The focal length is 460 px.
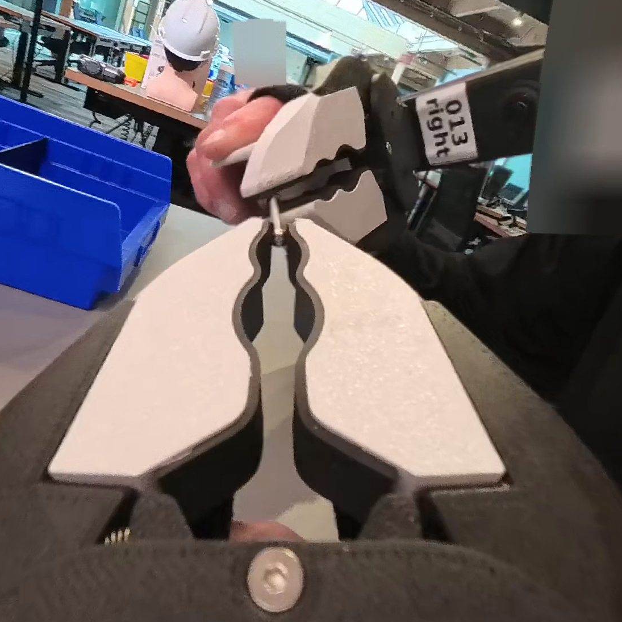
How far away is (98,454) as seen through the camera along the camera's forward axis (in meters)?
0.07

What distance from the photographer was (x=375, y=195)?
0.21m

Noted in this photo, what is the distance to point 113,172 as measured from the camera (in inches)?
19.66

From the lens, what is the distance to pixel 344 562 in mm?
54

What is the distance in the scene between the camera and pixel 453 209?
2.71m

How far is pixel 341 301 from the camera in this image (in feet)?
0.31

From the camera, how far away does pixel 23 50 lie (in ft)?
11.58

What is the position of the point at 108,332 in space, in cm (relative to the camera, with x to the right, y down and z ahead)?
(-3.8, 0.4, 8.5)

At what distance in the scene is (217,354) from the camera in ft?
0.27

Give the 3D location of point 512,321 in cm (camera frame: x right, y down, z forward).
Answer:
(17.9, 0.5, 42.8)

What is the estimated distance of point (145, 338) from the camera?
3.29 inches
